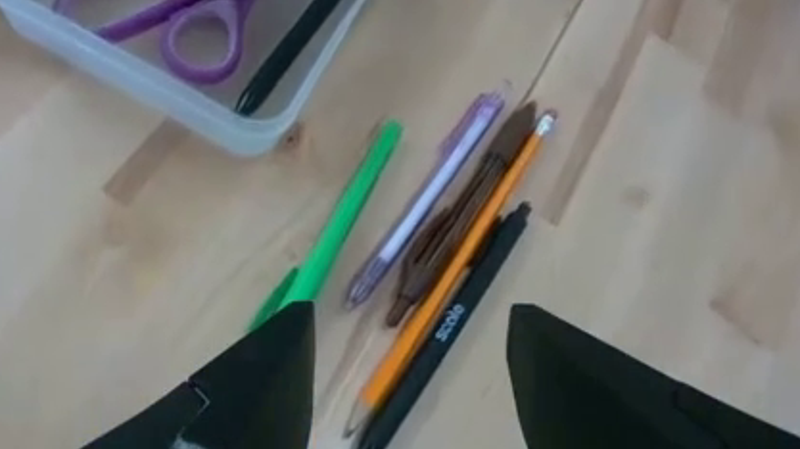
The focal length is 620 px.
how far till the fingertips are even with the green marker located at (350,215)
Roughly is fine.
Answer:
18 centimetres
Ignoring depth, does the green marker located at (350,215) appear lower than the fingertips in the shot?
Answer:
no
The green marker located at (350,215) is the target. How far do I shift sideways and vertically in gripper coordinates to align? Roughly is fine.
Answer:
1 centimetre to the left, 4 centimetres down
